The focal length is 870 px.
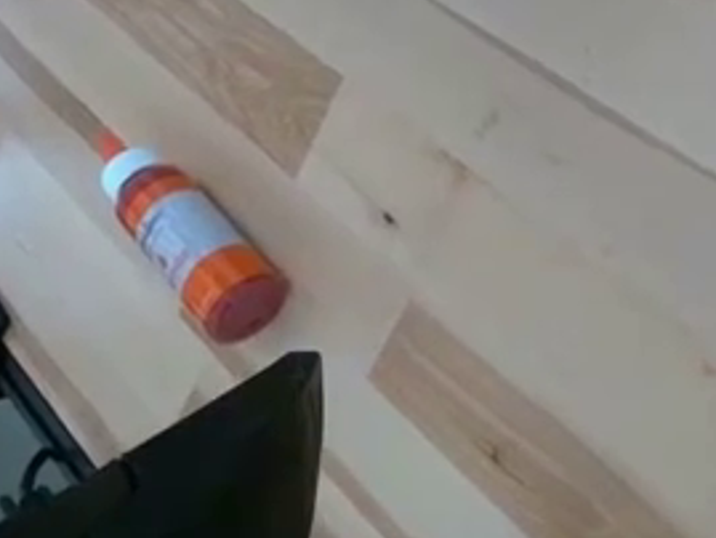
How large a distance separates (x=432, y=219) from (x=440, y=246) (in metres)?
0.01

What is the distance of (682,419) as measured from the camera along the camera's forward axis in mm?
257

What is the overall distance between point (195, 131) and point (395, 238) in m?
0.12

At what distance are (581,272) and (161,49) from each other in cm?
23.4

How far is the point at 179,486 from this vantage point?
0.07m

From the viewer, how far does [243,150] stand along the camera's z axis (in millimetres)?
376

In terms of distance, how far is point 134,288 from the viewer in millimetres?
423

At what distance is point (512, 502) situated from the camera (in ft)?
0.97

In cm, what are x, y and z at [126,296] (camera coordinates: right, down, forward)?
(-10.9, 1.3, 42.8)

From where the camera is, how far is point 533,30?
287mm

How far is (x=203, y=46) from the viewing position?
39.2cm

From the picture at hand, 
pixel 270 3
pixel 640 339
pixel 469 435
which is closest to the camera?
pixel 640 339

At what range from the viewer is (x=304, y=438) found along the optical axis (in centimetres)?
9.6

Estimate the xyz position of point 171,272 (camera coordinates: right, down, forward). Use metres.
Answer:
(-0.073, 0.001, 0.353)

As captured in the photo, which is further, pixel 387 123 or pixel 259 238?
pixel 259 238

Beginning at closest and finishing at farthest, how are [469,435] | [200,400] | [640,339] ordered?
[640,339] < [469,435] < [200,400]

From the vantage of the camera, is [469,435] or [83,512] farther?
[469,435]

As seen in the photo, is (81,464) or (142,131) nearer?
(142,131)

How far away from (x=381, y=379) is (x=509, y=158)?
0.10 m

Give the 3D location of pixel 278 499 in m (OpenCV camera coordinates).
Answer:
(-0.008, 0.023, 0.088)

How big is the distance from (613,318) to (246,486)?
21.3 centimetres

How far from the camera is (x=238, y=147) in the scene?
37.8 centimetres

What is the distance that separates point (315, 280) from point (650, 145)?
0.480 ft
